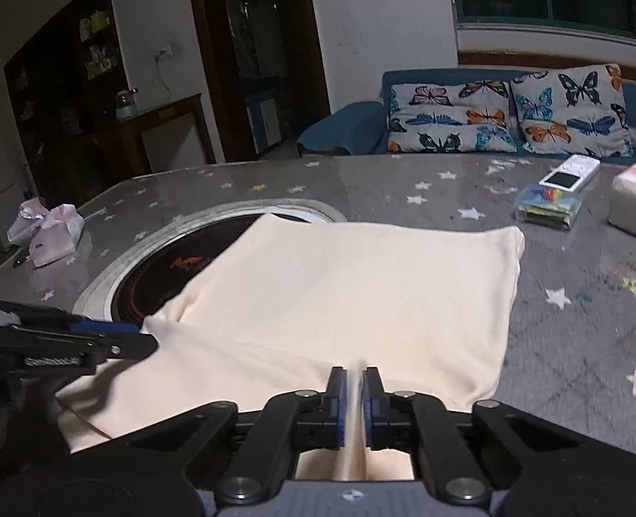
> Need depth of the remote @ <571, 172> from the camera.
The remote @ <571, 172> sits about 0.41 meters away.
> Need depth of the pink pack @ <51, 230> from the camera.
The pink pack @ <51, 230> sits about 0.50 meters away.
> Need depth of the point at <269, 326> from the camera.
The point at <269, 326> sits about 0.28 meters away.
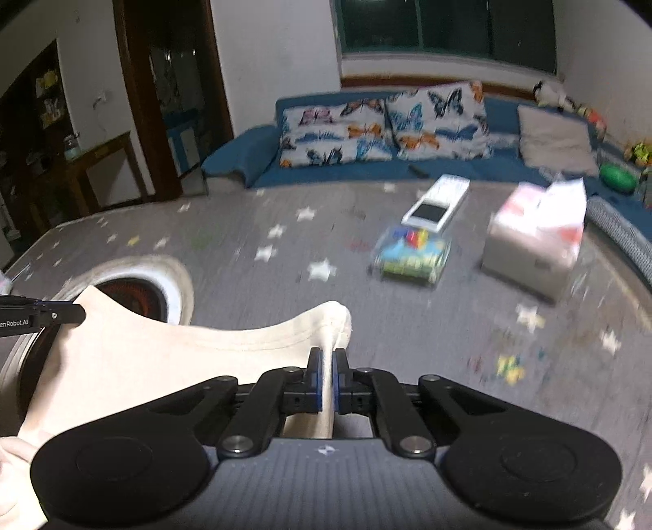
> Need depth of the tissue box @ <534, 249> from the camera.
The tissue box @ <534, 249> sits about 0.21 meters away.
> Need depth of the point at <318, 187> from the camera.
The point at <318, 187> sits about 0.43 meters away.
> Need depth of the point at <393, 272> from the camera.
The point at <393, 272> sits about 0.26 meters away.
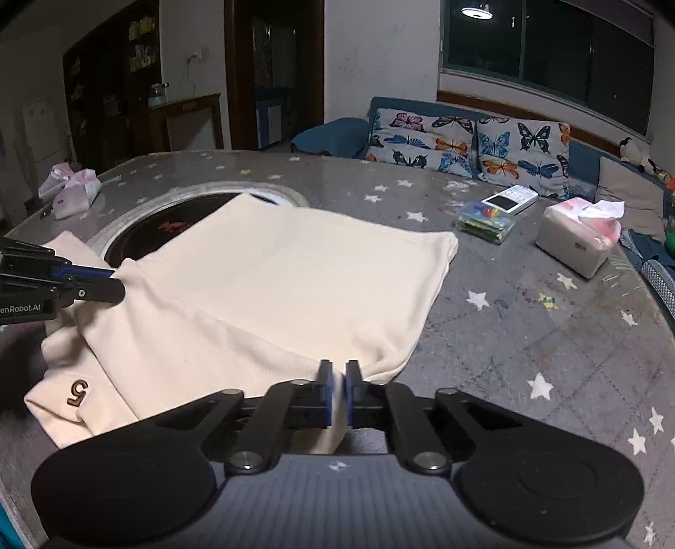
> Need depth of the point at <508, 126> from the camera.
The point at <508, 126> sits about 1.44 meters away.
> Need depth of the point at <433, 128> from the camera.
The point at <433, 128> sits about 1.59 meters away.
> Need depth of the point at <560, 96> from the camera.
The point at <560, 96> sits about 1.74 meters away.
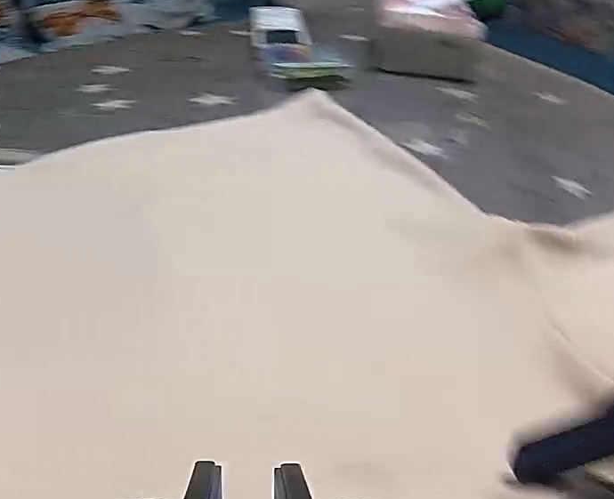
> Need depth of the grey star-patterned table cover @ <553, 156> from the camera.
The grey star-patterned table cover @ <553, 156> sits about 0.42 meters away.
> Need depth of the small packet @ <295, 47> from the camera.
The small packet @ <295, 47> sits about 0.53 meters away.
> Need depth of the cream long-sleeved shirt @ <206, 298> from the camera.
The cream long-sleeved shirt @ <206, 298> sits about 0.26 meters away.
